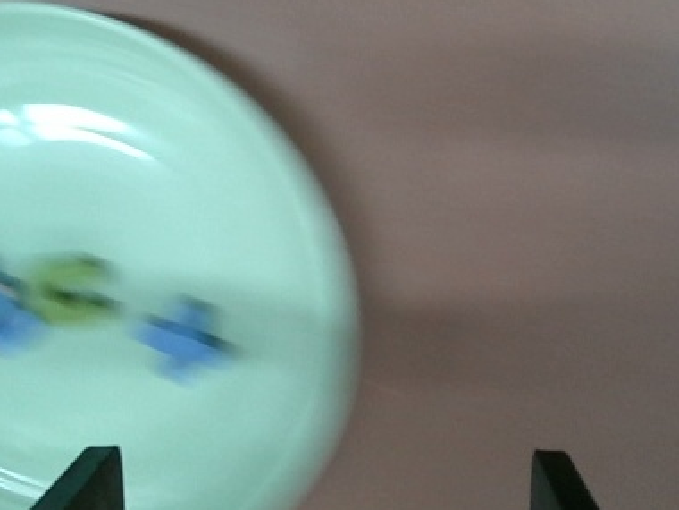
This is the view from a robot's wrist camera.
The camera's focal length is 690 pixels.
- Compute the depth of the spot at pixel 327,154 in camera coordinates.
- 23.3 centimeters
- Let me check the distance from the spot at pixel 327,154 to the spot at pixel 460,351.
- 8.4 centimeters
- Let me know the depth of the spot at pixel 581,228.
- 23.3 centimeters
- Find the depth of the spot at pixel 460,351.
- 24.8 centimeters
